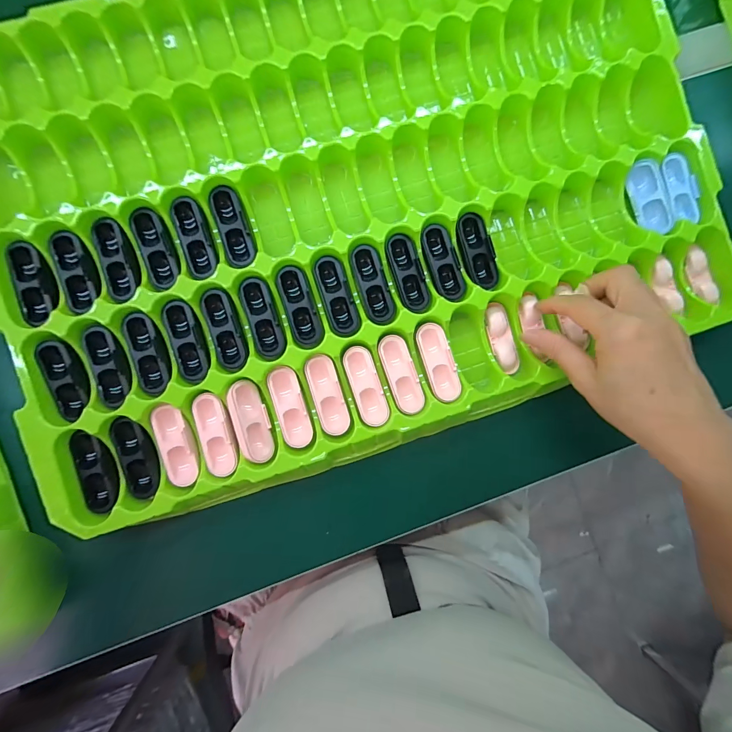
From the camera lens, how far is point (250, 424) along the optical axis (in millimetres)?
270

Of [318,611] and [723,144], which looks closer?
[318,611]

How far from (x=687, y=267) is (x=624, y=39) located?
0.208 metres

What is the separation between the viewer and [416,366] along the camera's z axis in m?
0.284

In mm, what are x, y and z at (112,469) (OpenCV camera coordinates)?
(-194, 79, 265)

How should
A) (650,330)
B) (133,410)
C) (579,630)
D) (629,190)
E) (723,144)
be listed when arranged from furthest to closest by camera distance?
1. (579,630)
2. (723,144)
3. (629,190)
4. (133,410)
5. (650,330)

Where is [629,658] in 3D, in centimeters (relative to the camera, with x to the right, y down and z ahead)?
(83.9, 93.0, 109.8)

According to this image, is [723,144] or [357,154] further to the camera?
[723,144]

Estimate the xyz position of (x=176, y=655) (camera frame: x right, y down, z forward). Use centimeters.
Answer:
(-47.5, 72.6, 86.8)

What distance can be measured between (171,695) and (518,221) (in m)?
1.155

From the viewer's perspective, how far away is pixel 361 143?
10.67 inches

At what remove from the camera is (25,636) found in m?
0.292

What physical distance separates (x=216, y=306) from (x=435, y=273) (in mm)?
180

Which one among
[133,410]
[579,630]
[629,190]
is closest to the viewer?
[133,410]

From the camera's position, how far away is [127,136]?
0.892 feet

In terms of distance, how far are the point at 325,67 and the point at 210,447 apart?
1.040 ft

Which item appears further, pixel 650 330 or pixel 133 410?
pixel 133 410

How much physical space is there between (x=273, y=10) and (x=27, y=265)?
0.285 meters

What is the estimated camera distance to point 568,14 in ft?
0.959

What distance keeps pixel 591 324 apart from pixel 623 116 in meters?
0.222

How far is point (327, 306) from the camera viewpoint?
279 mm

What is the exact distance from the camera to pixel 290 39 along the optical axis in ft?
0.957

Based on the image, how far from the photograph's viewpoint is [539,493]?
45.77 inches
